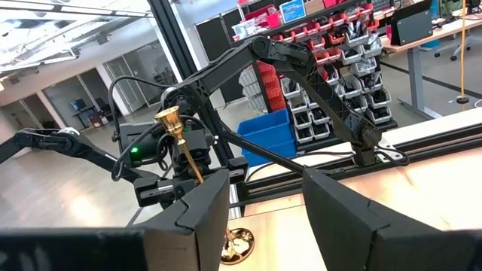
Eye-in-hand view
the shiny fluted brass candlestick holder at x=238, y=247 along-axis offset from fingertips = 19.4 centimeters.
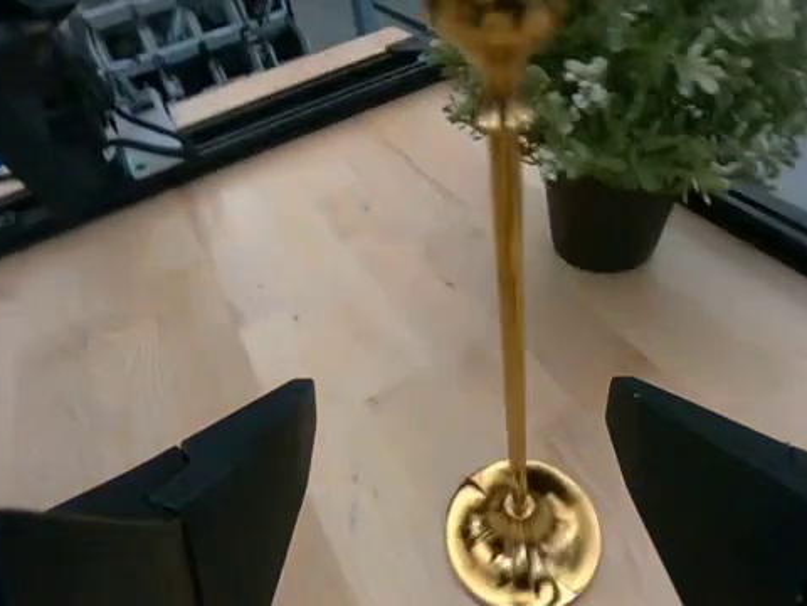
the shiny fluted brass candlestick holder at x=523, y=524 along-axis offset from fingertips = 9.1 centimeters.
